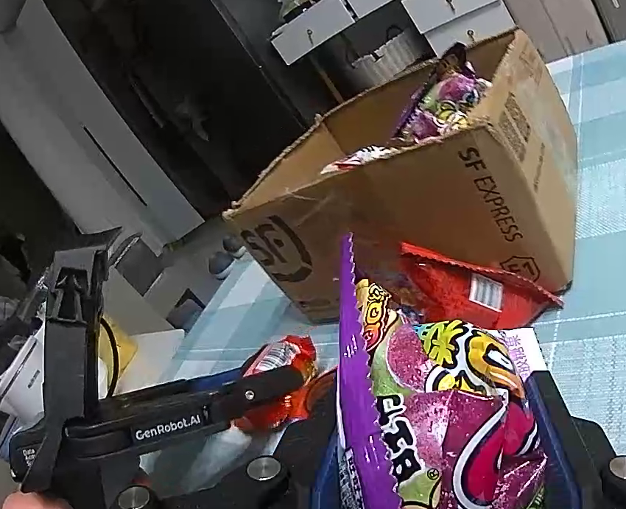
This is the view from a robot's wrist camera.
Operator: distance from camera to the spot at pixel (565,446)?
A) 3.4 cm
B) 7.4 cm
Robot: B
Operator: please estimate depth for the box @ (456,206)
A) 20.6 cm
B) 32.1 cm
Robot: A
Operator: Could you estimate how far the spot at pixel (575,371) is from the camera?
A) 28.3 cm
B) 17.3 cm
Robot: B
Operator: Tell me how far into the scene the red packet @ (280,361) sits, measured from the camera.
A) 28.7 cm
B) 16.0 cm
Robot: A
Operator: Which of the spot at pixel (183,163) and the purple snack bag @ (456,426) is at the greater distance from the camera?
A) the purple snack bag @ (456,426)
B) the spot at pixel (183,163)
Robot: B
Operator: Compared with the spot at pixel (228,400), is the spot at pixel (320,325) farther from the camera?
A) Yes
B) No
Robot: A
